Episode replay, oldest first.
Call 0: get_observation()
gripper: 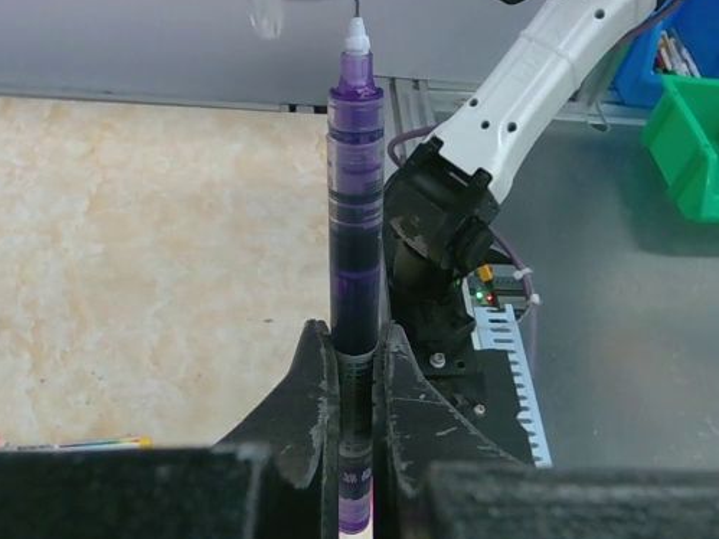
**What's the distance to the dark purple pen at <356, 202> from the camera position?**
10.6 cm.

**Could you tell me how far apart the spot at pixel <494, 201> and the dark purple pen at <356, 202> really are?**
38.5 cm.

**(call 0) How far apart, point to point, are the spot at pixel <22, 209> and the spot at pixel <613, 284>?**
57.1 cm.

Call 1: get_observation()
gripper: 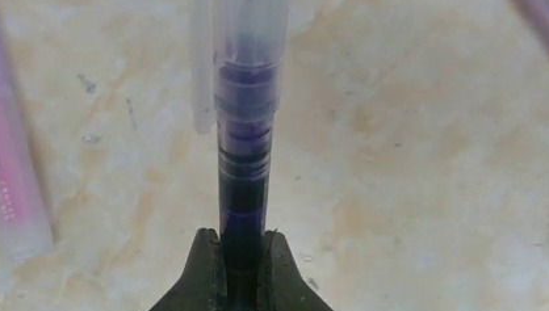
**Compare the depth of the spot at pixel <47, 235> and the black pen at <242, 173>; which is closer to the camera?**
The black pen at <242, 173>.

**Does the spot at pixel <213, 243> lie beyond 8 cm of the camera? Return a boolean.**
True

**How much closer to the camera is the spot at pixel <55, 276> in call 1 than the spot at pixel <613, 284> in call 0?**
35.2 cm.

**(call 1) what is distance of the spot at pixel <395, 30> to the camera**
27.9 cm.

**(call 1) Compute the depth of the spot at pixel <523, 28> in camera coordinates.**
29.0 cm.

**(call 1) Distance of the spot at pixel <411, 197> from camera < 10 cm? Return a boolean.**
False

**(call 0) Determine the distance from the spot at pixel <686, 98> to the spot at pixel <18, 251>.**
72.8 cm.

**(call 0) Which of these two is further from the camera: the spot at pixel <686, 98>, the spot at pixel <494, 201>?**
The spot at pixel <686, 98>.

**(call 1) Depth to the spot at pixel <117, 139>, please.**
26.1 cm.

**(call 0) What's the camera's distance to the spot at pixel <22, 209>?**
57.8 cm.

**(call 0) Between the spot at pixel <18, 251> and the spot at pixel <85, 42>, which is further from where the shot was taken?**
The spot at pixel <85, 42>.

